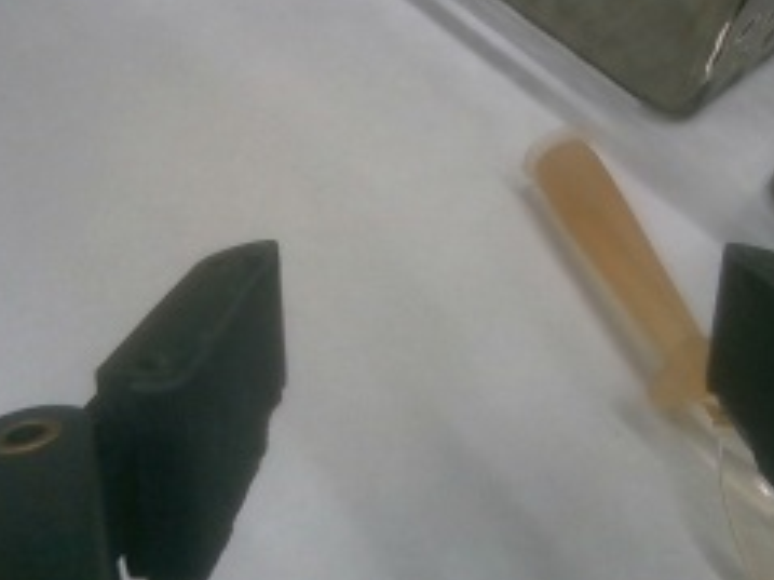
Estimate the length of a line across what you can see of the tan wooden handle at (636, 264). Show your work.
Physical size ≈ 1.4 cm
Edge pixels: (605, 282), (656, 253)
Size in the image = √((656 - 605)² + (282 - 253)²) = 59 px
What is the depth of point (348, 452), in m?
0.160
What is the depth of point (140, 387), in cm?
6.5
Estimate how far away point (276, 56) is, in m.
0.234
